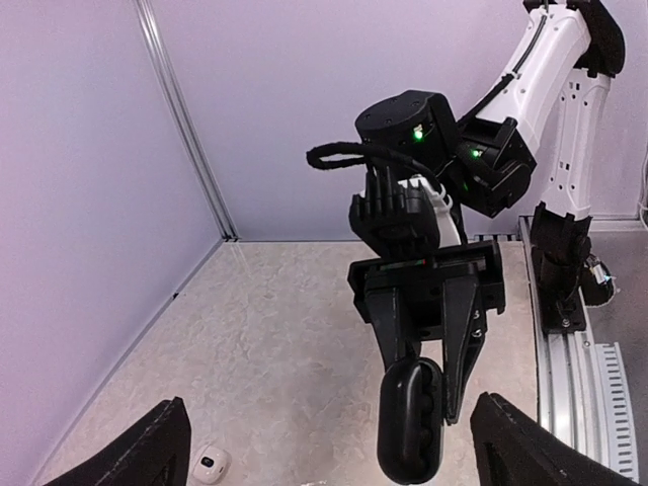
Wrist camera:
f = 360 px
Q1. How far ahead along the tool axis is the black charging case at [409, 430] from the TCP? (in cm)
A1. 3 cm.

Q2. tell me up or down in the wrist image to point at the black charging case
1) down
2) up
A2. 1) down

